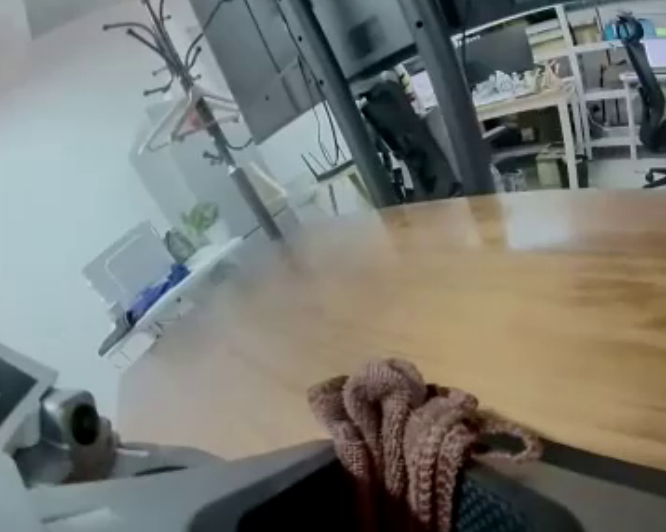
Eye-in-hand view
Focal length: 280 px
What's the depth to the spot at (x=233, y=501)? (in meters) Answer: Looks like 0.048 m.
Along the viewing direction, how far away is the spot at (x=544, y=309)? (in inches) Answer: The camera is 6.5 in from the spot at (x=544, y=309).
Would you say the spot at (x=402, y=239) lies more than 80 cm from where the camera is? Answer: no
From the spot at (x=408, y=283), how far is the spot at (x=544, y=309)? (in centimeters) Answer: It's about 14.0 cm.
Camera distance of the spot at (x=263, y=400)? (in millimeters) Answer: About 242 mm.
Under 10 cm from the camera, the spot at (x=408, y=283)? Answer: no
